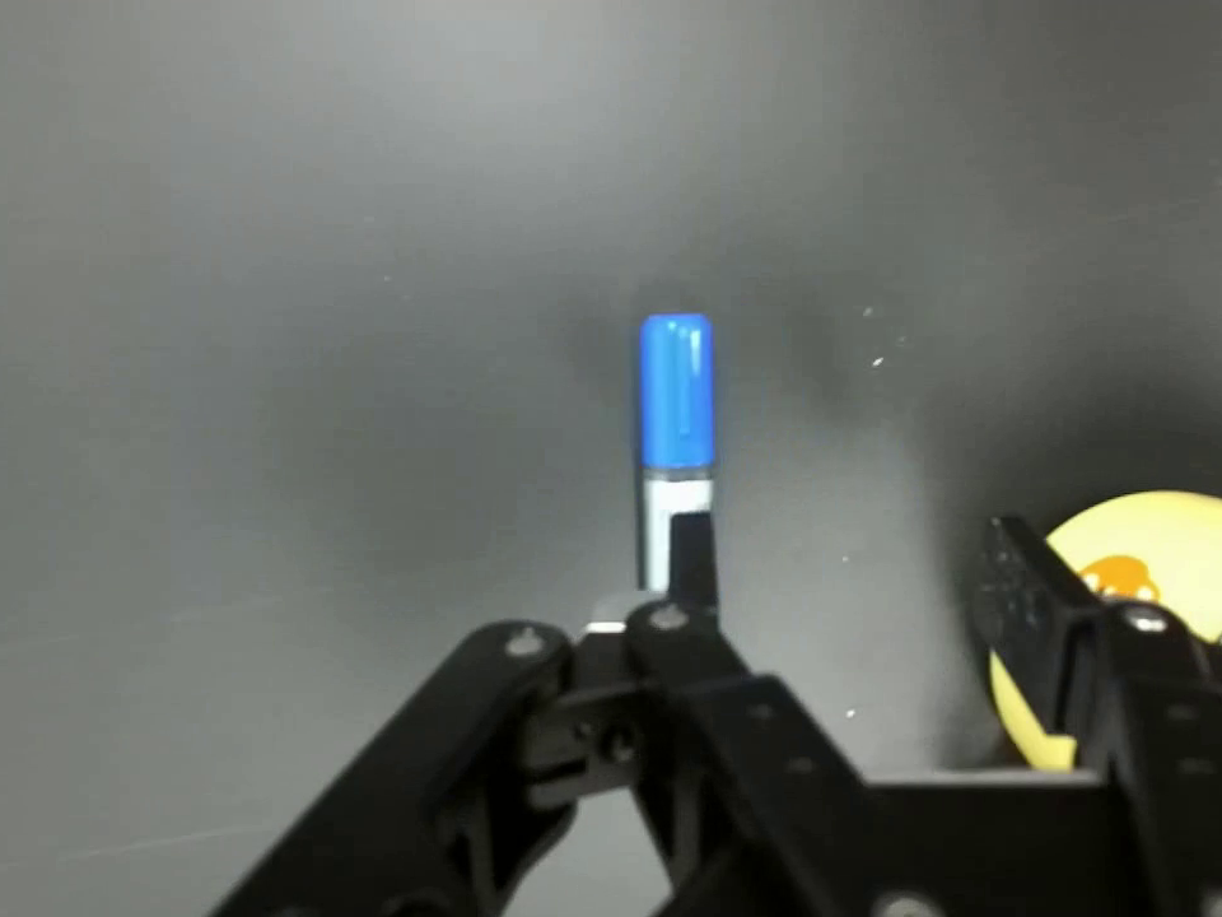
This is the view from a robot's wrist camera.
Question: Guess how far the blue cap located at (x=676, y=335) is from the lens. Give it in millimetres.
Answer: 228 millimetres

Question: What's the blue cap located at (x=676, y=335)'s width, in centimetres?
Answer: 1.8 centimetres

